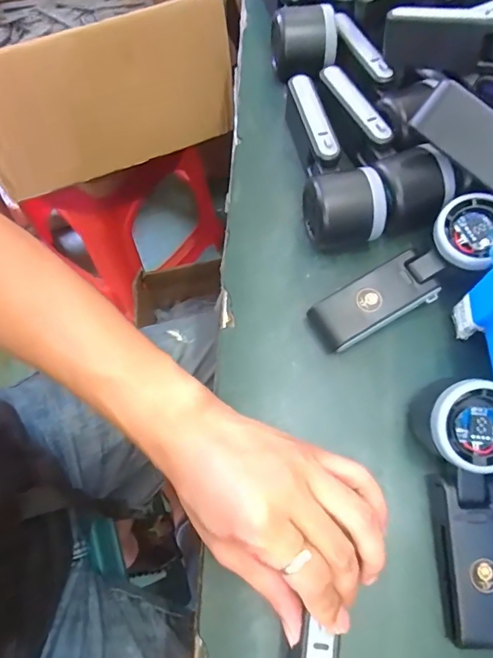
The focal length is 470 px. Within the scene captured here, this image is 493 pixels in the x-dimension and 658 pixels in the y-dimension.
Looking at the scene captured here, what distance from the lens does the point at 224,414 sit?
30.2 centimetres

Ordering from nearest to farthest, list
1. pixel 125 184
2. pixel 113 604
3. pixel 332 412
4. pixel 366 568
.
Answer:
1. pixel 366 568
2. pixel 332 412
3. pixel 113 604
4. pixel 125 184

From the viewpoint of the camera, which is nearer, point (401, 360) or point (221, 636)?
point (221, 636)

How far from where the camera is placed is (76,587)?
1.564 ft

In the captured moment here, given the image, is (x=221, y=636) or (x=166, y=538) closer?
(x=221, y=636)

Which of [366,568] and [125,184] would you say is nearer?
[366,568]

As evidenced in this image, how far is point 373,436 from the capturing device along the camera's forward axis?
35.3 cm

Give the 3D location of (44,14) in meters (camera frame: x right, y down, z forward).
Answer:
(-0.329, -0.512, 0.761)

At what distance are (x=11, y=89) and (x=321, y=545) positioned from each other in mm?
556

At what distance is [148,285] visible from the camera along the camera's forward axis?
98.3cm

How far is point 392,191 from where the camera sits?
0.372 meters

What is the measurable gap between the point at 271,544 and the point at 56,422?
35.2 centimetres

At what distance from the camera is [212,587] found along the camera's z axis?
31.3 centimetres

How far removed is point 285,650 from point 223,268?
28.2 centimetres

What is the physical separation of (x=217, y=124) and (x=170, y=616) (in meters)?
0.621

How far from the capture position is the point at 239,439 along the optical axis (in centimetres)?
28.2

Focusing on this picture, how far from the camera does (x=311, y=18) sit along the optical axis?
1.382 ft

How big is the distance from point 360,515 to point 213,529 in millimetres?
81

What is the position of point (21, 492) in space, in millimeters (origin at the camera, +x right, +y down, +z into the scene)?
(-204, 148, 424)

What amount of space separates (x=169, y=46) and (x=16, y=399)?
1.443ft

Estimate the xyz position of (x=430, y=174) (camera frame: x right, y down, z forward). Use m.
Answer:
(0.147, -0.123, 0.371)

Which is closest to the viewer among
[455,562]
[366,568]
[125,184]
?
[366,568]

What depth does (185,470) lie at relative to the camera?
283 mm
